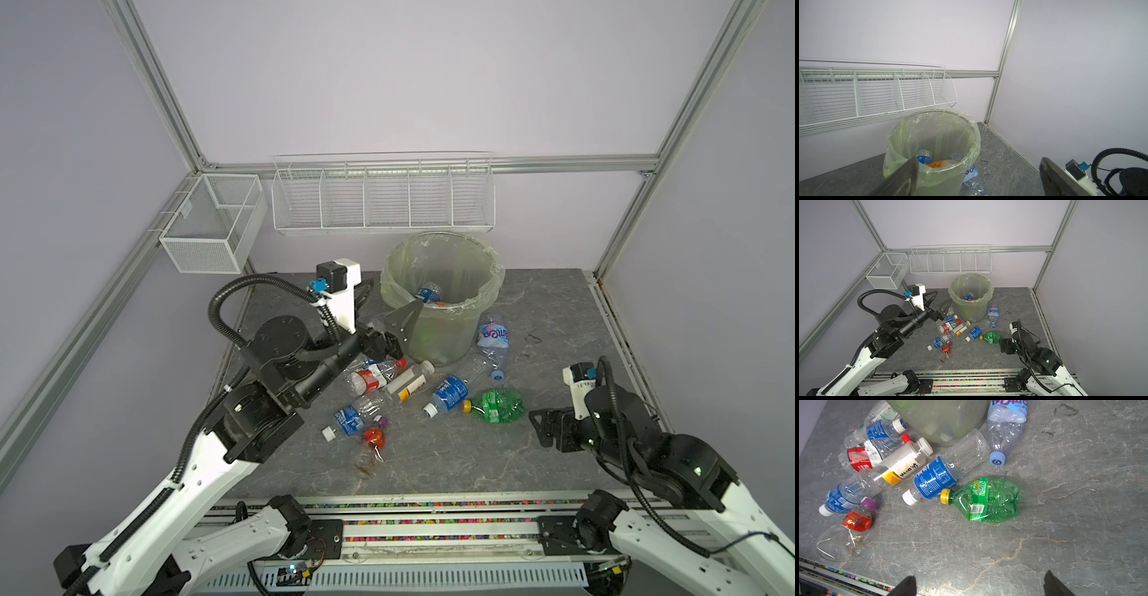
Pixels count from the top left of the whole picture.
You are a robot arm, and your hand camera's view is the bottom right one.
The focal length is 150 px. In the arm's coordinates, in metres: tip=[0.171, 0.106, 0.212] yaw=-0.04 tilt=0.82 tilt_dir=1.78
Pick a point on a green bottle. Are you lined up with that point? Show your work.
Green bottle: pixel (986, 498)
Where the gripper would land if lowered vertically: (1006, 563)
Gap right in the image ≈ -0.029 m
Gap up in the image ≈ 0.110 m
Image right, in the arm's axes = (cos(yaw), sin(yaw)) = (cos(-0.04), sin(-0.04)) = (0.999, -0.040)
Image up, in the arm's axes = (-sin(yaw), cos(yaw)) = (0.040, 0.999)
Move = gap right * image right + gap up * image up = -0.029 * (0.999, -0.040) + 0.110 * (0.040, 0.999) = (-0.025, 0.111) m
Goal = tip + move = (0.171, 0.106) + (-0.025, 0.111) = (0.146, 0.217) m
Length of the move = sqrt((-0.025)^2 + 0.111^2) = 0.114 m
Lined up (within 0.02 m)? 0.114 >= 0.02, so no
